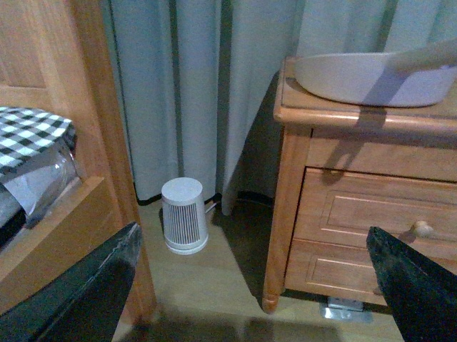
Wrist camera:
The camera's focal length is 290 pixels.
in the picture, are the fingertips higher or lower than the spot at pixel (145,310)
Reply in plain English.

The fingertips are higher in the picture.

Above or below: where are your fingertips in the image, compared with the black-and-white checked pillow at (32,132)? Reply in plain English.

In the image, the fingertips are below the black-and-white checked pillow at (32,132).

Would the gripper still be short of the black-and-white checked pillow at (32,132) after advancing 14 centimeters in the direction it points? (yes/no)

yes

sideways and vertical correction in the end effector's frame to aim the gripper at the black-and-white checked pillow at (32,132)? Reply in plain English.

Move the gripper 23.1 centimeters to the left and 5.0 centimeters down.

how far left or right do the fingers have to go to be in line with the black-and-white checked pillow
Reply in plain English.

Best guess: 23.1 centimeters to the left.

